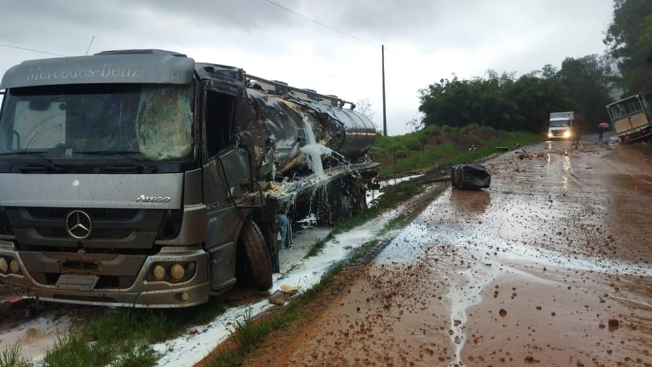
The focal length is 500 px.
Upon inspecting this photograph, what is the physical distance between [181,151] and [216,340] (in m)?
1.79

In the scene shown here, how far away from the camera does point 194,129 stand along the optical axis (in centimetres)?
473

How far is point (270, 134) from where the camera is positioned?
6.78m

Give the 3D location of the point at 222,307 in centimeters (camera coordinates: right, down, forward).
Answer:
(-113, 135, 538)

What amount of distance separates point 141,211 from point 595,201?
10.5 m

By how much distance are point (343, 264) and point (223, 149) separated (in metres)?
2.68

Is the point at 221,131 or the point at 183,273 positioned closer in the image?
the point at 183,273

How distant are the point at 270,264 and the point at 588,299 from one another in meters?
3.46

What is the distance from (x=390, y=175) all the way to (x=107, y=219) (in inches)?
680

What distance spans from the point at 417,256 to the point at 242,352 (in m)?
3.75

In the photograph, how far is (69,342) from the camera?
4336mm

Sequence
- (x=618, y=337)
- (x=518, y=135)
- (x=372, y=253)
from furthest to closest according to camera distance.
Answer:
(x=518, y=135) → (x=372, y=253) → (x=618, y=337)

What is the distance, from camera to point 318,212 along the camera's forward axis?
10.5 metres

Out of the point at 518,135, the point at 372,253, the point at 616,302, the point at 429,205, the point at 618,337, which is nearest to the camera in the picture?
the point at 618,337

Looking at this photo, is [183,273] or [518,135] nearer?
[183,273]

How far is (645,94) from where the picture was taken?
30890mm

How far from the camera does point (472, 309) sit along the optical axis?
16.4ft

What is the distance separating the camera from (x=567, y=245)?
758cm

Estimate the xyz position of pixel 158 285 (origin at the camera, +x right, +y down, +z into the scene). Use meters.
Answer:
(-1.55, 0.94, 4.55)

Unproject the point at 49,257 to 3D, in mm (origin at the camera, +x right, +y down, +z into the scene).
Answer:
(-2623, 705, 4639)

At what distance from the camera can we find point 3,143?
4814 mm

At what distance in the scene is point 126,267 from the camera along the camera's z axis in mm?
4536

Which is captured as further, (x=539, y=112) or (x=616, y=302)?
(x=539, y=112)
